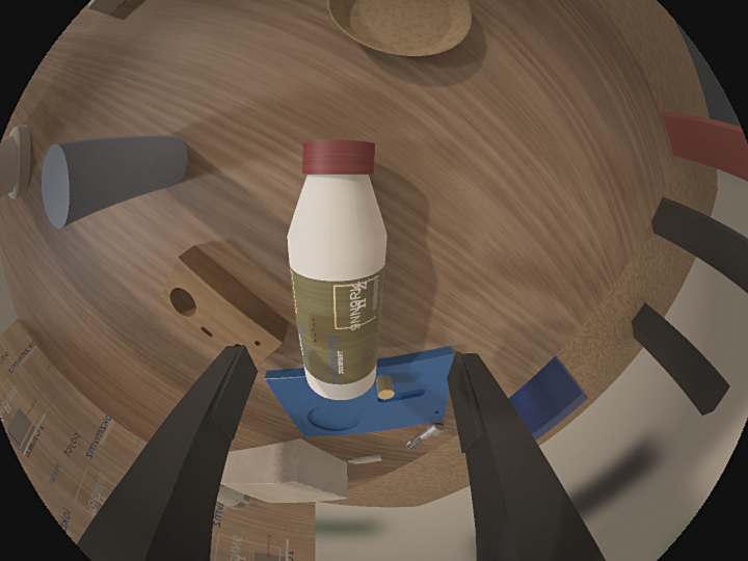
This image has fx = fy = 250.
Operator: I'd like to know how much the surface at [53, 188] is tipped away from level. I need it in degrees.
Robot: Roughly 0 deg.
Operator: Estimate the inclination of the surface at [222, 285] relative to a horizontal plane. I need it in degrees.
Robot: Roughly 90 deg.
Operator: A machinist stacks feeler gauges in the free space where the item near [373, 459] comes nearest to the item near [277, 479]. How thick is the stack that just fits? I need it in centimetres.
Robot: Roughly 0.7 cm.
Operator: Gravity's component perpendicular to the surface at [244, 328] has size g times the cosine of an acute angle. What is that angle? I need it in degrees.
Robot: Roughly 0 deg.
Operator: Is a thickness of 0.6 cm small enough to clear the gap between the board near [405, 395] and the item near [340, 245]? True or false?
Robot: True.
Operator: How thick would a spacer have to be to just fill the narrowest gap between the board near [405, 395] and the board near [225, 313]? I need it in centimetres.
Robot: Roughly 1.9 cm.
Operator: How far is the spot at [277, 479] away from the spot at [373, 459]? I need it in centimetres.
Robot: Roughly 12.3 cm.
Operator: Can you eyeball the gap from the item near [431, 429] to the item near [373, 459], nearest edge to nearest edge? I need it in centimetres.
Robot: Roughly 5.1 cm.
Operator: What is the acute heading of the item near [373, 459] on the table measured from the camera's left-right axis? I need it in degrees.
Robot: Roughly 9 deg.
